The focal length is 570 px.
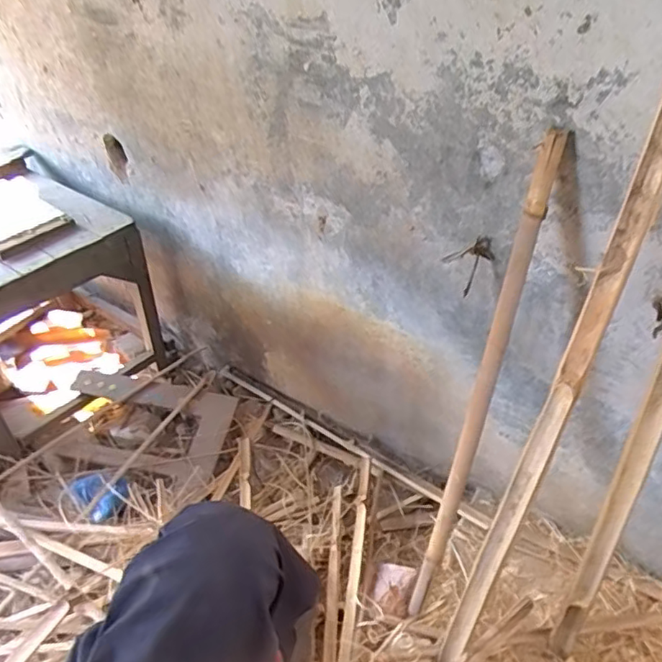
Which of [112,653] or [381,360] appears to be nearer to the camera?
[112,653]

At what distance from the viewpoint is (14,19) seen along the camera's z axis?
3.786 feet

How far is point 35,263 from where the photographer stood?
107.2 centimetres

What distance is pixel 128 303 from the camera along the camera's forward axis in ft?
4.93

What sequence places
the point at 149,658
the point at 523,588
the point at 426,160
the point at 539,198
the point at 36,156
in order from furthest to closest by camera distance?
the point at 36,156, the point at 523,588, the point at 426,160, the point at 539,198, the point at 149,658

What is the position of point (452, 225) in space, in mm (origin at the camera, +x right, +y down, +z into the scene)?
(176, -153, 812)

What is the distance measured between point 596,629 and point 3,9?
61.15 inches

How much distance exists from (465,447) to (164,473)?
0.66 meters

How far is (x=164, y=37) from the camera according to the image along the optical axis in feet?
3.19

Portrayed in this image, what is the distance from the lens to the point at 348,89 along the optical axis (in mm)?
786

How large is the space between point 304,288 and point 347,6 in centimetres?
50.4

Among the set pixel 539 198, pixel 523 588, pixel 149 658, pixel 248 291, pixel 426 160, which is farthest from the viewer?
pixel 248 291

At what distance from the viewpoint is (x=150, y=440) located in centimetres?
123.6

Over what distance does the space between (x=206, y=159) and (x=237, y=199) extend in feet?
0.28

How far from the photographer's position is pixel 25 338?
1.50 metres

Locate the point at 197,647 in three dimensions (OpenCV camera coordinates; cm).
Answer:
(-10.3, 24.5, 45.1)

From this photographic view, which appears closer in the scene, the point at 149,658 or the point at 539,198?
the point at 149,658

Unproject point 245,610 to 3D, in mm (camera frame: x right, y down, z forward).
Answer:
(-69, 226, 467)

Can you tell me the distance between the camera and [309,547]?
103.9 centimetres

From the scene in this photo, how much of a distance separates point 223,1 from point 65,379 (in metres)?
0.98

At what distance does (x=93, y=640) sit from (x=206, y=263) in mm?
842

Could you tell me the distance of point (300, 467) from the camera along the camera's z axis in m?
1.20

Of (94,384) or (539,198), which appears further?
(94,384)
